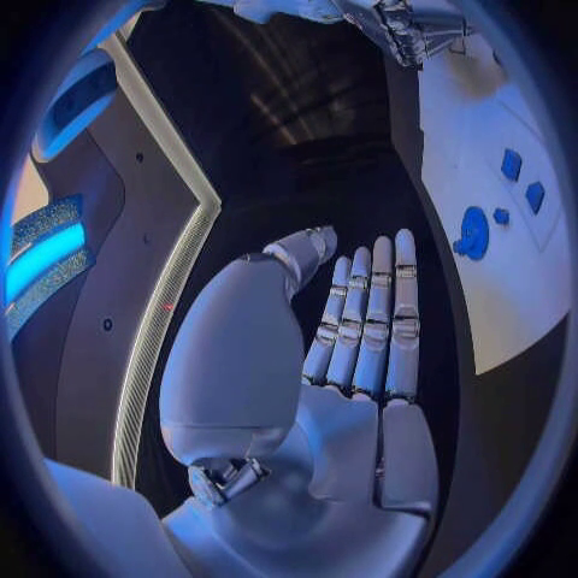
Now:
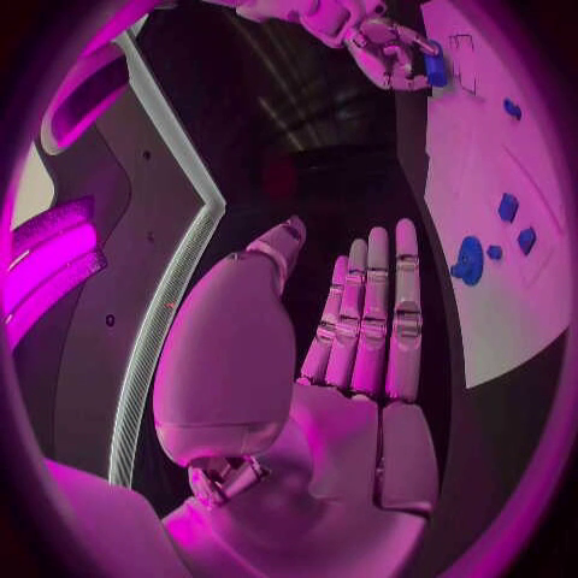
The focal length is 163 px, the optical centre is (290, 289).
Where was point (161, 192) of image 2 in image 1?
[156, 193]
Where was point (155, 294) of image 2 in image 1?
[152, 296]
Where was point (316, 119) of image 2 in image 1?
[309, 112]
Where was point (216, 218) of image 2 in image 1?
[211, 217]
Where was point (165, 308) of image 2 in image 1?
[163, 310]
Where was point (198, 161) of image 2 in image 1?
[192, 161]
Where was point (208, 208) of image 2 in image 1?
[203, 208]
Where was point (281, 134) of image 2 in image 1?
[273, 129]
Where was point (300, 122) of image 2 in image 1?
[293, 116]
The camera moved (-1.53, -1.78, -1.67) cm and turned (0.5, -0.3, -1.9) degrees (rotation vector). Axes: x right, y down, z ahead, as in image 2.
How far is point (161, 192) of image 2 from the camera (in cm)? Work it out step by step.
Match in image 1: (156, 193)
Lens distortion: too large to triangulate
Estimated depth ≈ 116.4 cm
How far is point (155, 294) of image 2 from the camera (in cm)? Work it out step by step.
Match in image 1: (152, 296)
Lens distortion: too large to triangulate
Estimated depth ≈ 117.8 cm
